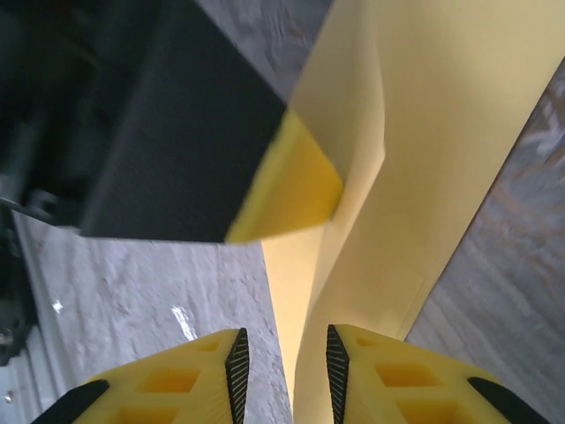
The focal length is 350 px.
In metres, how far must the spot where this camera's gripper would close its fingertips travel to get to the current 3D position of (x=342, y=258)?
0.051

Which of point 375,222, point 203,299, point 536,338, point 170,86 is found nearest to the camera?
point 170,86

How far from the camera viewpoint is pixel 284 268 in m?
0.151

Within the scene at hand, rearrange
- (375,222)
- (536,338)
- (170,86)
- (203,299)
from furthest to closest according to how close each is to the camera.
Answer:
(203,299) > (375,222) > (536,338) > (170,86)

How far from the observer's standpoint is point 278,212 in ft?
0.297

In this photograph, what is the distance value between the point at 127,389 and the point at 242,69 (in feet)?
0.222

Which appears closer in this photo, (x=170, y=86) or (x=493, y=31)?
(x=170, y=86)

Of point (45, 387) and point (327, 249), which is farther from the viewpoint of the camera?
point (45, 387)

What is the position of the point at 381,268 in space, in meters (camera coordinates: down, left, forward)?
(0.021, -0.036, 0.126)

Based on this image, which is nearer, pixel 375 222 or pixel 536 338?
pixel 536 338

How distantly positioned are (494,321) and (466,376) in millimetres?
50

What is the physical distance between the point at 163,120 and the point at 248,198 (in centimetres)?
2.6

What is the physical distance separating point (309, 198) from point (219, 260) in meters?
0.092

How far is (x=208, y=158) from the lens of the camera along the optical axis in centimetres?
7.9

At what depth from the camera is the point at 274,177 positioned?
0.083 meters

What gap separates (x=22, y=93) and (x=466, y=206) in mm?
125

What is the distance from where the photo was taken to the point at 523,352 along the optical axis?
0.322 feet

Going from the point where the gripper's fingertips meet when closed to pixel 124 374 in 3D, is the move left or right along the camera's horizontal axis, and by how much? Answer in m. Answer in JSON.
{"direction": "left", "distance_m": 0.032}

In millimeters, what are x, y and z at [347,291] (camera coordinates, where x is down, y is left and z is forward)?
(31, -24, 132)

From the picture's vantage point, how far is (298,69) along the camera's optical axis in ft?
0.531

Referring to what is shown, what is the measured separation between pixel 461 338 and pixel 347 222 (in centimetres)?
5.5

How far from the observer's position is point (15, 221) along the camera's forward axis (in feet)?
1.216

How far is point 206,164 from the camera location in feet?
0.261

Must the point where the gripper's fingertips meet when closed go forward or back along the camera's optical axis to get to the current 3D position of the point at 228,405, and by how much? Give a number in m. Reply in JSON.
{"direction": "back", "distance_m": 0.025}

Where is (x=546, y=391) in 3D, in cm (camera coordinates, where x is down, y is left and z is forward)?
(4.9, -7.2, 9.4)

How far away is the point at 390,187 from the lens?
0.128 metres

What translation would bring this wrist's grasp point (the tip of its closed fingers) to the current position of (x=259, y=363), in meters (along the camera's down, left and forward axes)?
(0.032, 0.012, 0.060)
